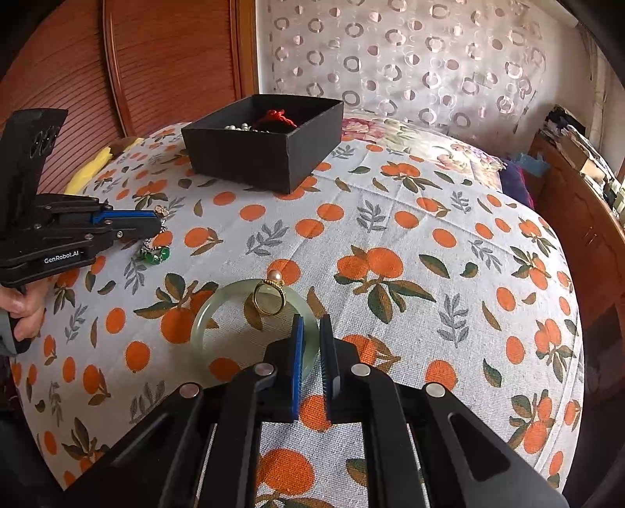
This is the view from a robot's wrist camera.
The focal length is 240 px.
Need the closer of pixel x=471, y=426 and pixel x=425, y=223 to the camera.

The closer one is pixel x=471, y=426.

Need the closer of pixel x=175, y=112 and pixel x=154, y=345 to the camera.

The closer one is pixel x=154, y=345.

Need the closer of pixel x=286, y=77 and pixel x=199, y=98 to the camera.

The closer one is pixel x=199, y=98.

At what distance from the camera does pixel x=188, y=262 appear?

16cm, roughly.

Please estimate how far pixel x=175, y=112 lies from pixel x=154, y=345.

The distance is about 110cm.

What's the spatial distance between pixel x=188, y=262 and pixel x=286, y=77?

Approximately 230cm.

